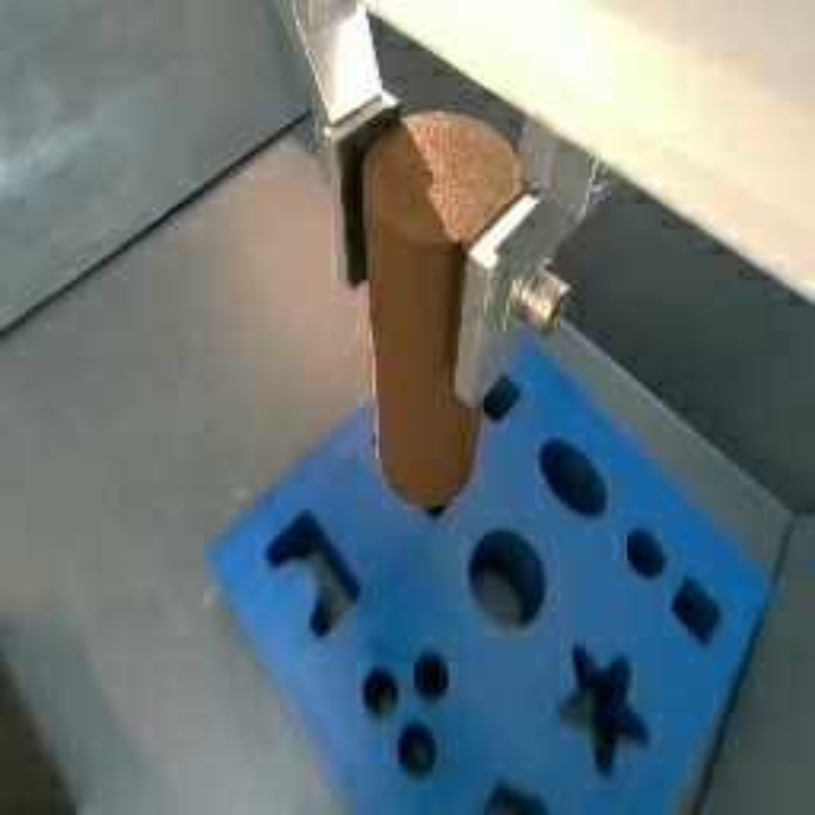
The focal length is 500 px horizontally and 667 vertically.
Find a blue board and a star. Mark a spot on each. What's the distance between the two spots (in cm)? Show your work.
Blue board: at (568, 635), depth ≈ 26.4 cm
Star: at (600, 701), depth ≈ 28.3 cm
Difference in the image plane ≈ 4.4 cm
Depth difference = 28.3 - 26.4 = 1.9 cm
Distance = sqrt(difference in the image plane^2 + depth difference^2) = sqrt(4.4^2 + 1.9^2) = 4.8 cm
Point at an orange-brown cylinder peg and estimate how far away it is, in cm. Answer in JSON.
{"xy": [431, 183], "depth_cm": 11.8}
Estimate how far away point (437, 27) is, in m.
0.09
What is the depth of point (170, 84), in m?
0.44
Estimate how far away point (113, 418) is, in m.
0.36
